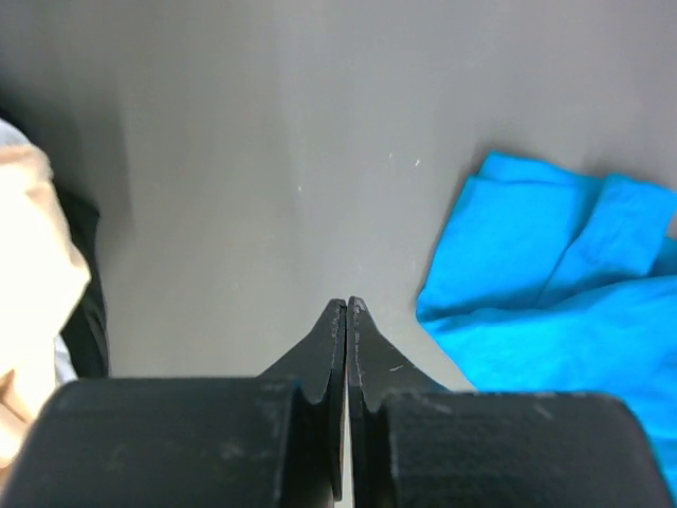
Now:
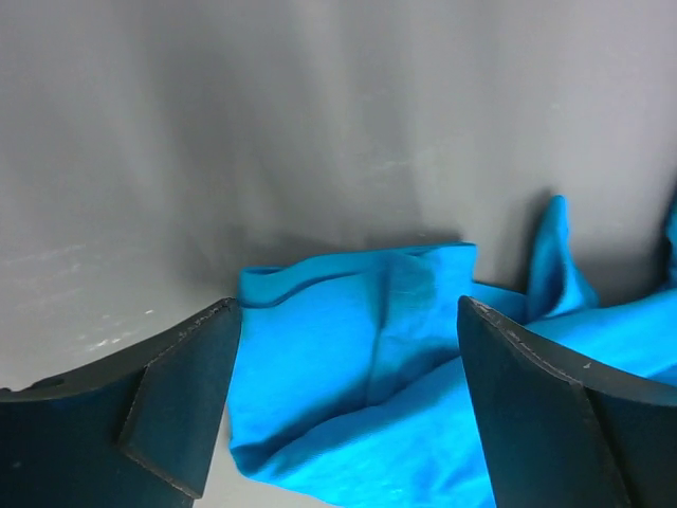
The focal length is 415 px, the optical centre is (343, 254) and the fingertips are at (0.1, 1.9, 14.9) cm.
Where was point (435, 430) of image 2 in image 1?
[576, 337]
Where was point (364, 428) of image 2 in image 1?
[520, 317]
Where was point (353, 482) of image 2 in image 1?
[493, 366]
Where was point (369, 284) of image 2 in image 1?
[578, 199]
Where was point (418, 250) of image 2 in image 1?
[629, 181]
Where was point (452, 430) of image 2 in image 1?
[590, 341]
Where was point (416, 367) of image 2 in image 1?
[588, 285]
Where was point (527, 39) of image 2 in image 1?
out of view
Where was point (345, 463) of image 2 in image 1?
[494, 344]
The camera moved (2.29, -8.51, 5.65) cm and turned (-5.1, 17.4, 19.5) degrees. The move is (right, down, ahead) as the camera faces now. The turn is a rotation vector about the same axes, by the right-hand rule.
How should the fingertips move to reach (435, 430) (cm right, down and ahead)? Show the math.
Match in image 1: (576, 337)
Lens distortion: small
With the camera's turn undone = (576, 337) rotated by (5.1, -17.4, -19.5) degrees = (438, 240)
Disparity in y = 240 - 430 = -190 px
Pixels from centre = 240 - 254 = -14 px
Depth = (focal length * move down - pixels from centre * move ahead) / disparity = (415 * (-8.51) - (-14) * 5.65) / (-190) = (-3531.65 - (-79.1)) / (-190) = -3452.55 / (-190) = 18.2 cm
Right of the camera = (x - centre x) * depth / focal length = (435 - 343) * 18.2 / 415 = 4.0 cm
Down from the camera = (y - centre y) * depth / focal length = (430 - 254) * 18.2 / 415 = 7.7 cm
Offset = (right, down, depth) - fingertips = (4.0, 7.7, 18.2) - (0.1, 1.9, 14.9) = (3.9, 5.8, 3.3) cm
If I closed now, would that point be between the fingertips? no
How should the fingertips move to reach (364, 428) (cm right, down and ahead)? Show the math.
Match in image 1: (520, 317)
Lens distortion: small
With the camera's turn undone = (520, 317) rotated by (5.1, -17.4, -19.5) degrees = (390, 239)
Disparity in y = 239 - 428 = -189 px
Pixels from centre = 239 - 254 = -15 px
Depth = (focal length * move down - pixels from centre * move ahead) / disparity = (415 * (-8.51) - (-15) * 5.65) / (-189) = (-3531.65 - (-84.75)) / (-189) = -3446.9 / (-189) = 18.2 cm
Right of the camera = (x - centre x) * depth / focal length = (364 - 343) * 18.2 / 415 = 0.9 cm
Down from the camera = (y - centre y) * depth / focal length = (428 - 254) * 18.2 / 415 = 7.6 cm
Offset = (right, down, depth) - fingertips = (0.9, 7.6, 18.2) - (0.1, 1.9, 14.9) = (0.8, 5.7, 3.3) cm
If I closed now, would that point be between the fingertips? no
